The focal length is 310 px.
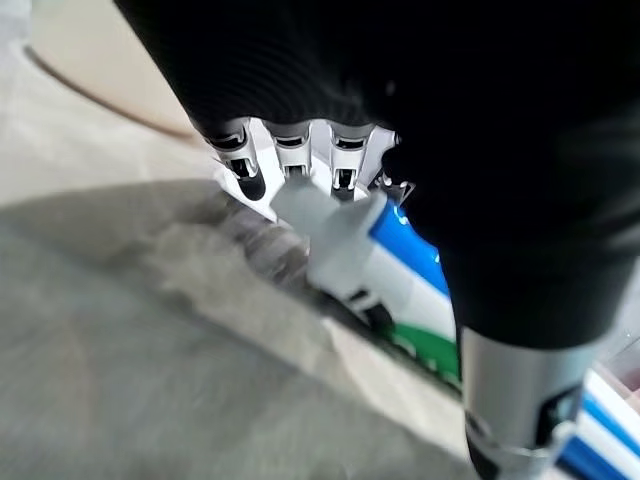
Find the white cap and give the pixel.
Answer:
(330, 241)

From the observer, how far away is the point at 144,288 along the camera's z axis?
4.77 inches

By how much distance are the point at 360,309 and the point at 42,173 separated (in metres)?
0.130

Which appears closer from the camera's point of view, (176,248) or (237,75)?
(237,75)

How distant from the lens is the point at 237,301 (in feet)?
0.435

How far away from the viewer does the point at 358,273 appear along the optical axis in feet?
0.376

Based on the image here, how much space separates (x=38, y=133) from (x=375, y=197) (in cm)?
13.2

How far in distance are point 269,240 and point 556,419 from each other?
121mm

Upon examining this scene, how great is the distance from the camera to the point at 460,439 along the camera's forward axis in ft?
0.484

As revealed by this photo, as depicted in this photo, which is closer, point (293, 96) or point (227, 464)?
point (293, 96)

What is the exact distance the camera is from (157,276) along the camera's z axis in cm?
12.4

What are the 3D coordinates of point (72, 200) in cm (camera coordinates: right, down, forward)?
(-9.6, -2.2, 11.9)

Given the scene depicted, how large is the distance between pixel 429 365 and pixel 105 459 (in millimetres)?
122

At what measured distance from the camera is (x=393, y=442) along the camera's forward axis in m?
0.136

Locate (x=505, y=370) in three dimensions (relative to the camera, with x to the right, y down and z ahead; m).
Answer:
(0.042, 0.027, 0.075)

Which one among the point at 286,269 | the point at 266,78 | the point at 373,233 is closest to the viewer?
the point at 266,78

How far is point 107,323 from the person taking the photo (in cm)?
11.3

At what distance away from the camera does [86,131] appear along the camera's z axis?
134 mm
